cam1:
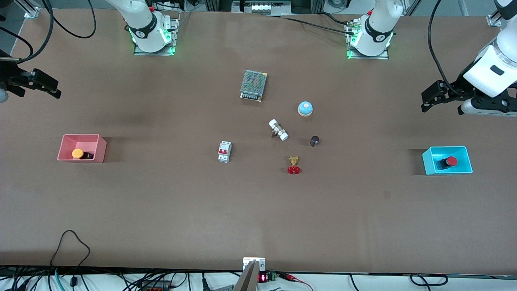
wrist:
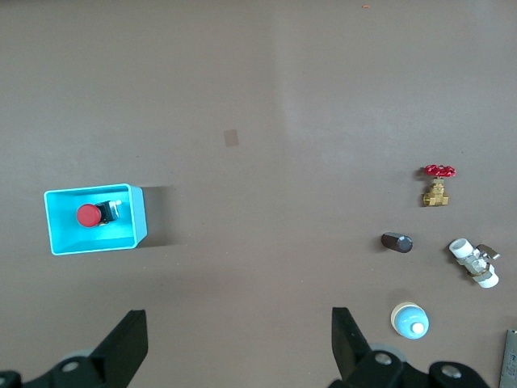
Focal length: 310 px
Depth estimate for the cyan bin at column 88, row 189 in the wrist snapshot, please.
20.8 in
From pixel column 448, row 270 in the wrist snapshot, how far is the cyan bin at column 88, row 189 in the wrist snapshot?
26.5 in
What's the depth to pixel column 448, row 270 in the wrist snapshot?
23.4 in
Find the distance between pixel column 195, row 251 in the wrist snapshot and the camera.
23.3 in
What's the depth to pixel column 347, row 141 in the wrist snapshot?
22.8 in
